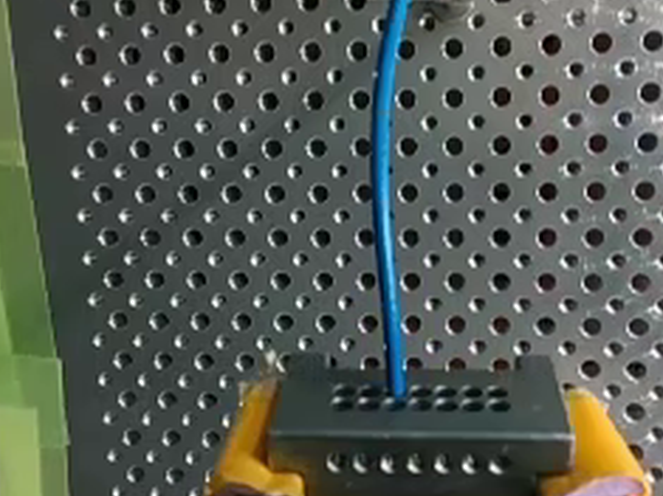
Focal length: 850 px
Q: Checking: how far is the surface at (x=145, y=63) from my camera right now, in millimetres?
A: Around 382 millimetres.
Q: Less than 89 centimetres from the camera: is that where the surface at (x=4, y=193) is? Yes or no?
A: yes
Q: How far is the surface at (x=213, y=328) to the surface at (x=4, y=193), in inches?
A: It's about 4.5 inches.
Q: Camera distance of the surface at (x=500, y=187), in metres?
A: Somewhere near 0.369 metres.
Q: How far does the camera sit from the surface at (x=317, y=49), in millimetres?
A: Approximately 370 millimetres.
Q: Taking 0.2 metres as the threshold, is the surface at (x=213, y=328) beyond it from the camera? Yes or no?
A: yes
